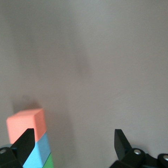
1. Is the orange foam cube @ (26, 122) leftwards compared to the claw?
yes
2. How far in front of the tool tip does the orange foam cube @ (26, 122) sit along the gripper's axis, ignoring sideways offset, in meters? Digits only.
0.122
